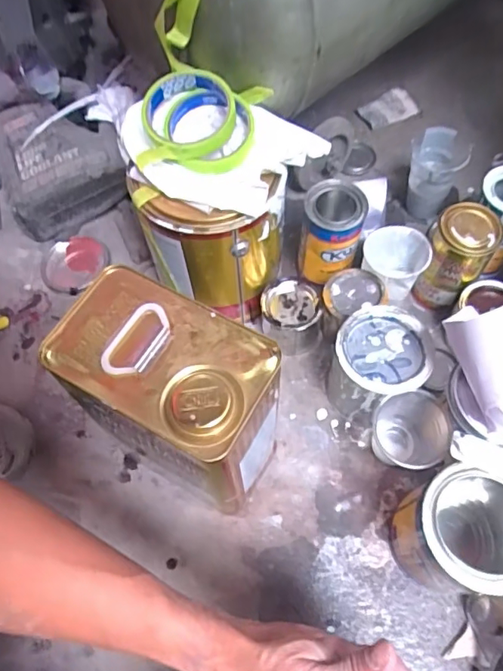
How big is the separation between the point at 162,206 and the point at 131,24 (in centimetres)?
37.9

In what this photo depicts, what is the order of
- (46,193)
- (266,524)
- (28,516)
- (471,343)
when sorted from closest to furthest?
(28,516) → (471,343) → (266,524) → (46,193)

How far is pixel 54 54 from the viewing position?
0.914 meters

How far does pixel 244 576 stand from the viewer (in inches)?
21.89

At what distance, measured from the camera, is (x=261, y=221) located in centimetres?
52.8

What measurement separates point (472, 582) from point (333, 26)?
0.509 meters

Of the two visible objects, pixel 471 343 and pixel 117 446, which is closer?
pixel 471 343

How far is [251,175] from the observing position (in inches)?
20.15

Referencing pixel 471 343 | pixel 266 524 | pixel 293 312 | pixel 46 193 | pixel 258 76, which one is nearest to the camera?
pixel 471 343

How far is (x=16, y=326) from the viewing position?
0.715 metres

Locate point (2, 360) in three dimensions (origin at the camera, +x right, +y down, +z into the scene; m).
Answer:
(-0.336, 0.033, 0.700)

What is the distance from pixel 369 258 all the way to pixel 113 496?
16.80 inches

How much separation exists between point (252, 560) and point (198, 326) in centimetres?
29.7

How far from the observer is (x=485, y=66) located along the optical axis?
917mm

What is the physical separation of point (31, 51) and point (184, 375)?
2.201ft

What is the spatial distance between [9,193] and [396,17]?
1.812 ft

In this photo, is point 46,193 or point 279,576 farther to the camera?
point 46,193

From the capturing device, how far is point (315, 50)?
0.495m

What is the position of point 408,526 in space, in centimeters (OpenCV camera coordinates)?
(16.5, 19.9, 54.3)

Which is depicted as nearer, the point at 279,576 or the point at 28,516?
the point at 28,516

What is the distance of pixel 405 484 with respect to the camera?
1.934 ft

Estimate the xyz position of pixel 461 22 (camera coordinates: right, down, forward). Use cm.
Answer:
(37.1, -55.2, 91.5)

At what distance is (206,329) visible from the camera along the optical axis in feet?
1.329
